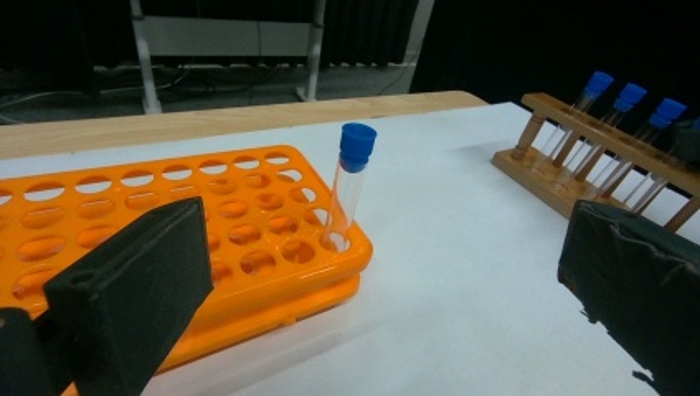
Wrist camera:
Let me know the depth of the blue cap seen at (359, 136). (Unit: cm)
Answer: I'd say 16.2 cm.
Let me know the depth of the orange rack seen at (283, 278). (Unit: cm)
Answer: I'd say 17.8 cm.
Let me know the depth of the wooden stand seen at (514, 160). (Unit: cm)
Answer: I'd say 39.8 cm.
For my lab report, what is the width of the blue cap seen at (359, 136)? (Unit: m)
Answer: Probably around 0.015 m.
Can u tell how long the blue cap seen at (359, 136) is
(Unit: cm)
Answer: 2.3 cm or so.
